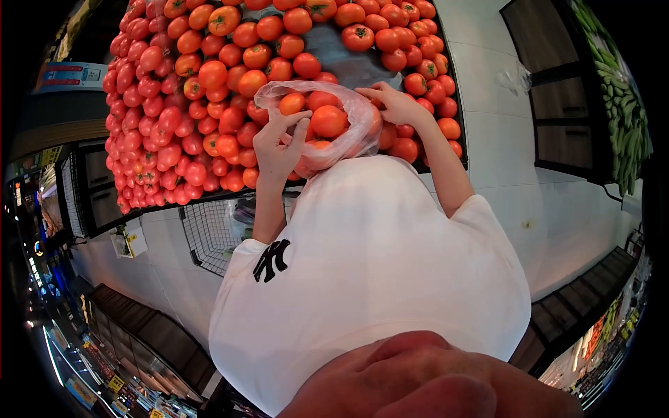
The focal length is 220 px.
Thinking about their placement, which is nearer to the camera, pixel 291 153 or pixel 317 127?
pixel 291 153

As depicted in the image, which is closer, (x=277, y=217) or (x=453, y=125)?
(x=277, y=217)

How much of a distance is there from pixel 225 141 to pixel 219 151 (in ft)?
0.100

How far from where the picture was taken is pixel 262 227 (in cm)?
38.1

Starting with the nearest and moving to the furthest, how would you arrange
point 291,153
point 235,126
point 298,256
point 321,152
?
point 298,256 → point 291,153 → point 321,152 → point 235,126

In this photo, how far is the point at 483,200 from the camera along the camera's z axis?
36.0 cm

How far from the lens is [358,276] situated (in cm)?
21.4

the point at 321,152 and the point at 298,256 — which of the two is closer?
the point at 298,256

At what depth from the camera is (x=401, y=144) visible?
1.601 ft

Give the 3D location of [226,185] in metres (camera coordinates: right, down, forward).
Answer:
(-0.311, -0.064, 0.580)

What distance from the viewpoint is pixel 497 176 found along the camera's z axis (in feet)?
4.155

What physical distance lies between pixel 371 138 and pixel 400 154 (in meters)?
0.113

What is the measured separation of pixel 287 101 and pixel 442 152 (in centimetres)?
33.6

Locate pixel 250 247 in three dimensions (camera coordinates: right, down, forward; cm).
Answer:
(-15.6, 7.8, 38.6)

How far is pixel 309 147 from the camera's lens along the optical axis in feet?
1.145

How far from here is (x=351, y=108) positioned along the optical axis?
1.163 feet

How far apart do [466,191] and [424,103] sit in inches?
9.79

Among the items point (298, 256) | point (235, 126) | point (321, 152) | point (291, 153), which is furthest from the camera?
point (235, 126)

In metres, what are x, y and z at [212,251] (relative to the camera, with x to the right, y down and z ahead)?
(-0.754, 0.283, 1.188)

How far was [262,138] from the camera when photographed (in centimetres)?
29.2

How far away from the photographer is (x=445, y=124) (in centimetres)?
48.9

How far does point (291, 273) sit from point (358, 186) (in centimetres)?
17.6

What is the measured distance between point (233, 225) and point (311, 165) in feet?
3.359
